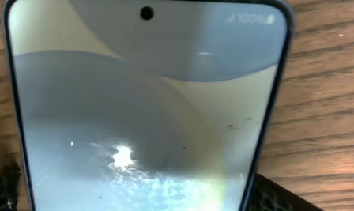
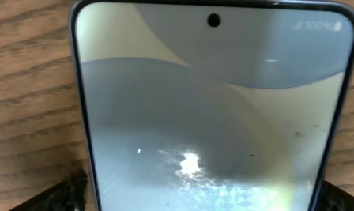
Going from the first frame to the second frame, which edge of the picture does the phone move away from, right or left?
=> Left
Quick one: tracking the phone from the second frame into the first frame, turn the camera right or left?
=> Left
